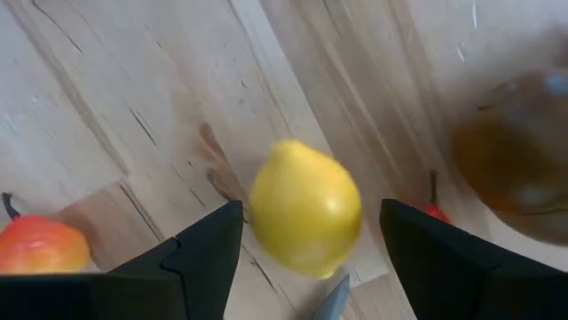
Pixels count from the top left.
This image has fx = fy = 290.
If a cursor moved straight across the picture from right to left, would it pass the brown kiwi before the yellow lemon? Answer in JSON.
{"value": "yes"}
Which side of the frame, left or right, holds the brown kiwi? Answer in JSON.
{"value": "right"}
